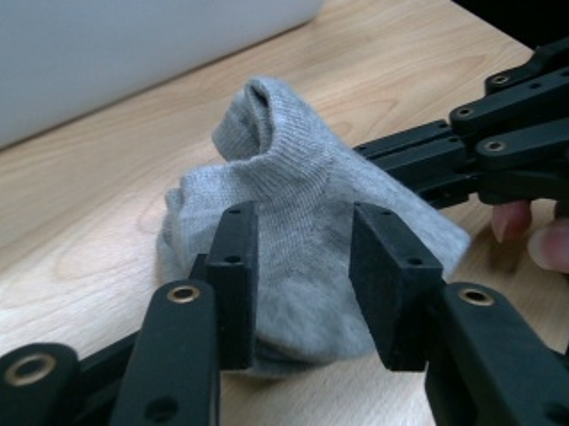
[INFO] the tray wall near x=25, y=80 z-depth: 4.9 in
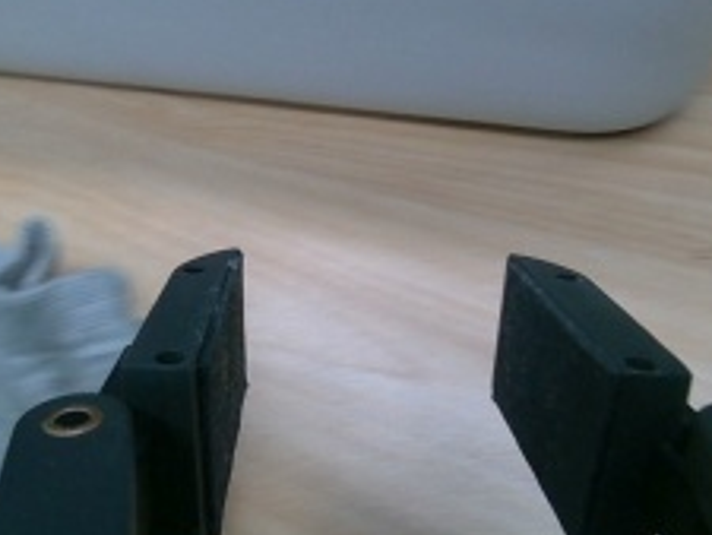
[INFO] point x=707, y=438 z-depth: 2.7 in
